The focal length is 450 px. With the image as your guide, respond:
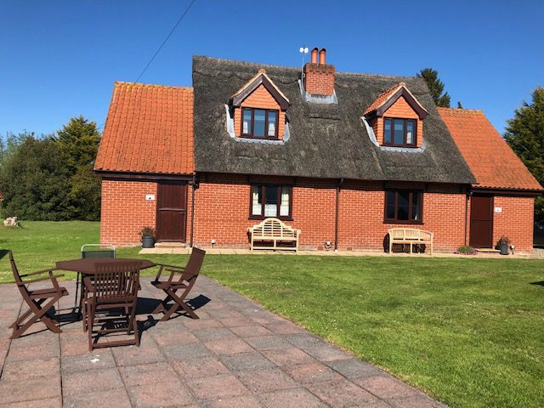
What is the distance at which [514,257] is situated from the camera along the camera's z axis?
693 inches

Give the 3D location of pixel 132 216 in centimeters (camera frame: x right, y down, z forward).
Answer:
(-507, 45, 1620)

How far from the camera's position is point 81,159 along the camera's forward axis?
45438 mm

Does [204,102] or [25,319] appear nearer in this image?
[25,319]

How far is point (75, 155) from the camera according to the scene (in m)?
46.0

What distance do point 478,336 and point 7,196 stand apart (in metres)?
44.9

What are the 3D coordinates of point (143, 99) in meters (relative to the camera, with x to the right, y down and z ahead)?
(-5.50, -4.48, 19.09)

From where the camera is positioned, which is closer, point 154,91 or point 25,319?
point 25,319

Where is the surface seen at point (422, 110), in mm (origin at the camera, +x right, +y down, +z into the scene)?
(6375, -3933, 18891)

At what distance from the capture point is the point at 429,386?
4.16m

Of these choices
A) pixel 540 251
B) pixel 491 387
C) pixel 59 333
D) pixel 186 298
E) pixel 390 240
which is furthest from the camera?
pixel 540 251

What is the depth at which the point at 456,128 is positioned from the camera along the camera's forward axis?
21578 mm

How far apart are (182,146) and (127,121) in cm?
258

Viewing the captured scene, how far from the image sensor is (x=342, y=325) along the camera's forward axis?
246 inches

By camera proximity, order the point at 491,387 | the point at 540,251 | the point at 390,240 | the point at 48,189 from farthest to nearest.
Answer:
1. the point at 48,189
2. the point at 540,251
3. the point at 390,240
4. the point at 491,387

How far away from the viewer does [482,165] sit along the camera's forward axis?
19.8 m

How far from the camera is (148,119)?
18172mm

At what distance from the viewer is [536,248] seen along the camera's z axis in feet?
76.1

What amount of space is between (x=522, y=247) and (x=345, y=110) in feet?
32.0

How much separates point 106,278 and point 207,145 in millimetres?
11864

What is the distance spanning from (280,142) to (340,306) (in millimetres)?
11117

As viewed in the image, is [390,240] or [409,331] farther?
[390,240]

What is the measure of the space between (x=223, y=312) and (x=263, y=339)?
1591 millimetres
